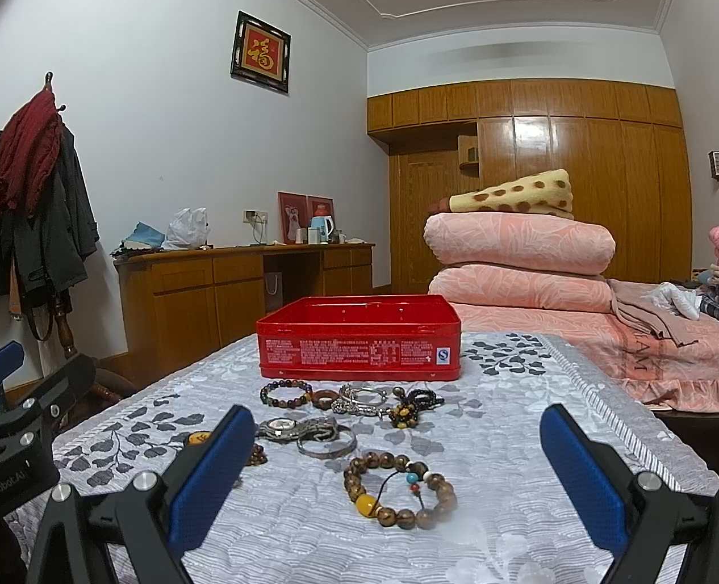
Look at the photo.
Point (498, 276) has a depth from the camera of 105.8cm.
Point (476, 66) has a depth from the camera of 314.7cm.
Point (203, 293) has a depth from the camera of 171.3cm.
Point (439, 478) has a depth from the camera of 19.8cm.
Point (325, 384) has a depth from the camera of 39.4cm.
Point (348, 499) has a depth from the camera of 19.3cm.
